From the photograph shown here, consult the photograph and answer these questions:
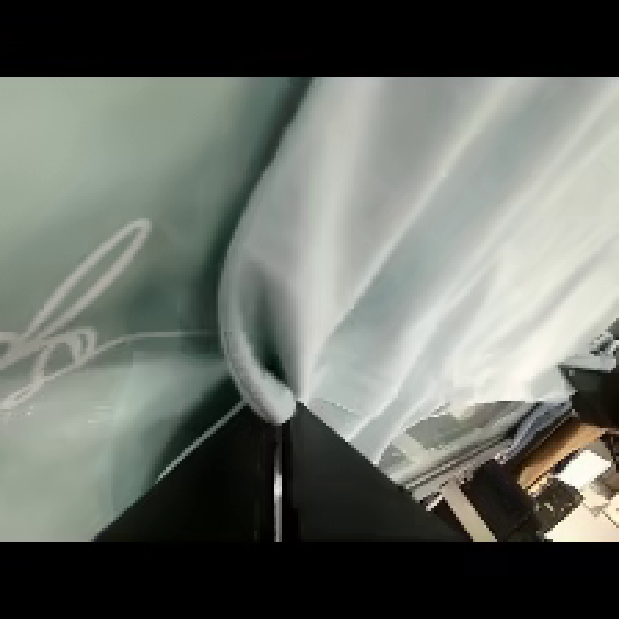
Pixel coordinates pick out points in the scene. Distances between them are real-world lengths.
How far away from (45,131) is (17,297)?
31 millimetres

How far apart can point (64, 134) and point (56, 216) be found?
0.01 metres

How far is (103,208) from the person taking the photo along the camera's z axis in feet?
0.35

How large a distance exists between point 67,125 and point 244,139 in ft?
0.11

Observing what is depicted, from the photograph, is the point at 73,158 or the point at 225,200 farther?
the point at 225,200

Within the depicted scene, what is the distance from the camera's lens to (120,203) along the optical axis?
11.0 centimetres

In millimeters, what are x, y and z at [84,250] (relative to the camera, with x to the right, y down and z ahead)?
(-34, -12, 112)

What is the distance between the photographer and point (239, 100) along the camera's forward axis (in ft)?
0.36

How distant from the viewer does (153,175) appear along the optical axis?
110 mm

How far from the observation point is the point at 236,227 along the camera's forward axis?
0.13 meters

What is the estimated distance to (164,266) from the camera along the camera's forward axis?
0.13 meters

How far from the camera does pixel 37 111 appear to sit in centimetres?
9.0

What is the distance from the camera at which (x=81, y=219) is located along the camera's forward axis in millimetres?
107

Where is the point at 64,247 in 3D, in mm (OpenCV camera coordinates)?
(-37, -12, 109)

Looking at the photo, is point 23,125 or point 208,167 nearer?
point 23,125

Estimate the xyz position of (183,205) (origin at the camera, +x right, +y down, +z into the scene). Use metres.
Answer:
(-0.019, -0.021, 0.119)

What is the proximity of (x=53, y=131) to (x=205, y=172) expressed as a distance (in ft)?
0.10

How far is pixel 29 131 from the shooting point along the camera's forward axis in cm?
9.1
